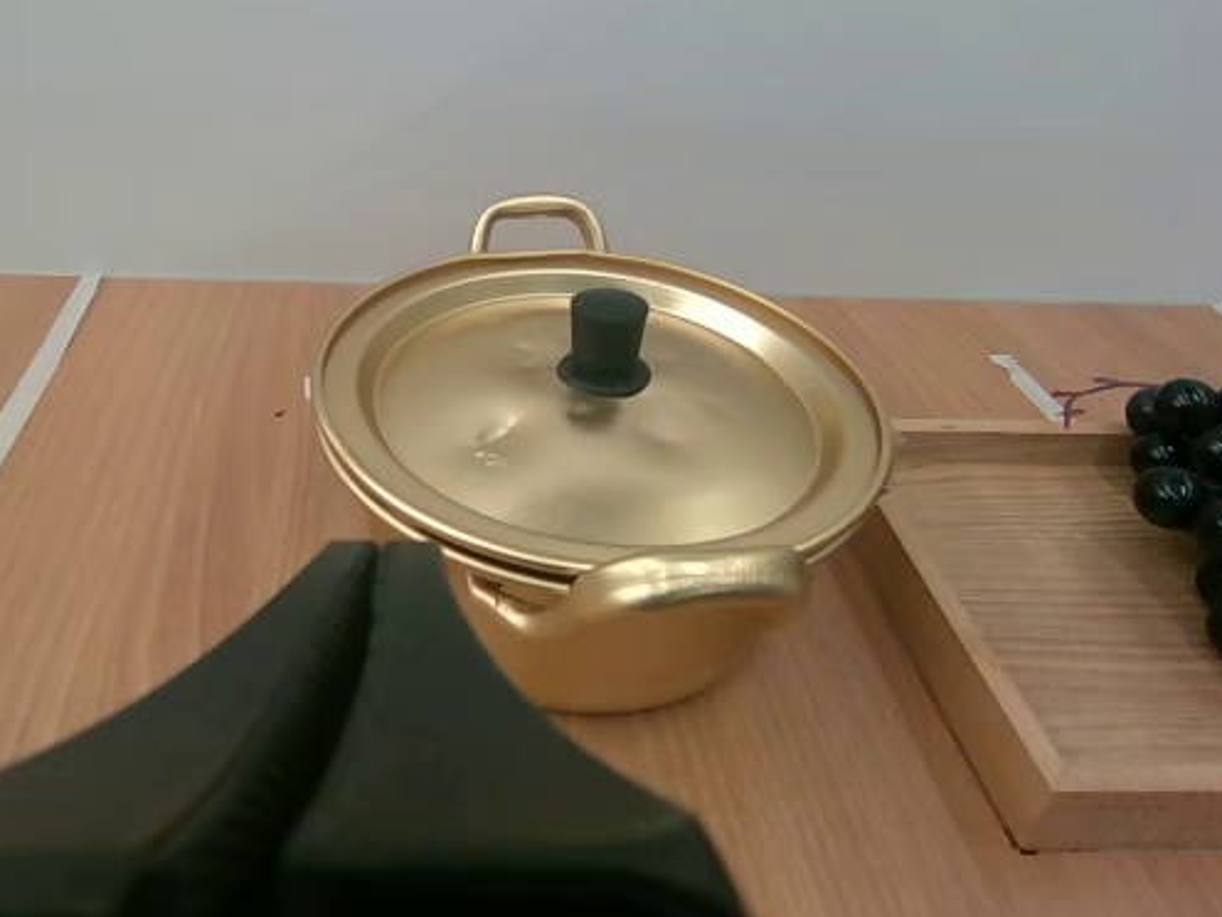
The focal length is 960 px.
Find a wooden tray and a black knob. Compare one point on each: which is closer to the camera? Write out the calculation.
Wooden tray: pixel (1045, 612), depth ~ 30.5 cm
Black knob: pixel (602, 366), depth ~ 27.5 cm
Depths: 27.5 < 30.5
Closer: black knob
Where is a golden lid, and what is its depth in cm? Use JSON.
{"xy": [464, 383], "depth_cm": 28.4}
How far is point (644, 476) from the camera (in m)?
0.250
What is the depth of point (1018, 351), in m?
0.470
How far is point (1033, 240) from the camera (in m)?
0.499
